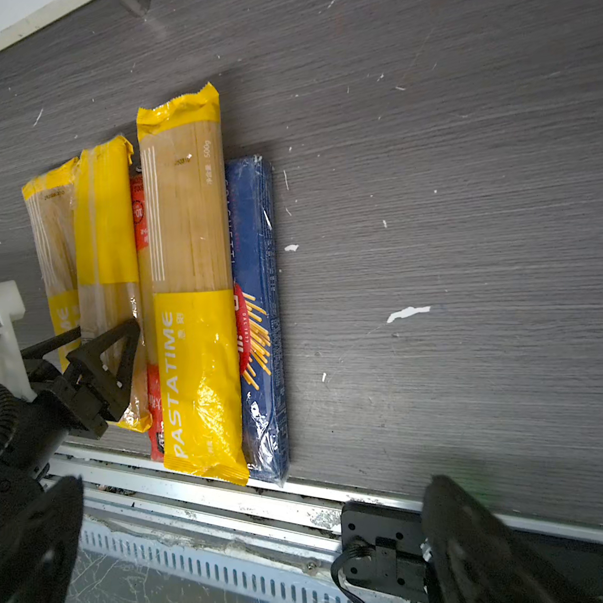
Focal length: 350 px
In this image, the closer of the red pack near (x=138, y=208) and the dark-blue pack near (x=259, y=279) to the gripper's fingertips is the dark-blue pack.
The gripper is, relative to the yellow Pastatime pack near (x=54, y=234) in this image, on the right.
